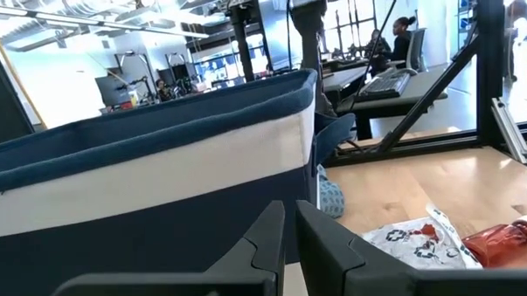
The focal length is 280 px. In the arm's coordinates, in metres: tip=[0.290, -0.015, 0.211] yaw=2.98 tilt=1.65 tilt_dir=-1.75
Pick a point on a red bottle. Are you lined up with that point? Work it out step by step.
Red bottle: pixel (499, 244)
Where the gripper would land, going straight down: below the image
Offset right in the image ~ 0.240 m
Offset up in the image ~ 0.192 m
Image right, in the arm's axes = (cos(yaw), sin(yaw)) = (cos(2.98), sin(2.98)) = (-0.987, 0.161)
Image up, in the arm's axes = (-sin(yaw), cos(yaw)) = (-0.161, -0.987)
Move = offset right * image right + offset up * image up = 0.240 * (-0.987, 0.161) + 0.192 * (-0.161, -0.987) = (-0.268, -0.151) m
New position = tip + move = (0.290, -0.015) + (-0.268, -0.151) = (0.022, -0.166) m
Length of the move = sqrt((-0.268)**2 + (-0.151)**2) = 0.308 m
Lined up (within 0.02 m)? 0.308 >= 0.02, so no
